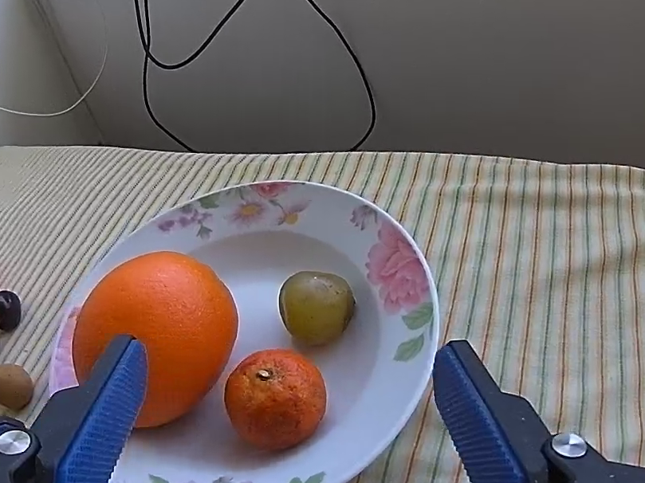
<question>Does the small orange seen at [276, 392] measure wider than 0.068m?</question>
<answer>No.</answer>
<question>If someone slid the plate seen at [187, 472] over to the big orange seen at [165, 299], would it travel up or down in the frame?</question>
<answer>up</answer>
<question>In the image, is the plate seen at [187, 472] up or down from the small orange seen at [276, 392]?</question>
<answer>down</answer>
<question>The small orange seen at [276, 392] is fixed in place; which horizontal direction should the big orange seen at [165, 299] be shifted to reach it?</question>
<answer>right</answer>
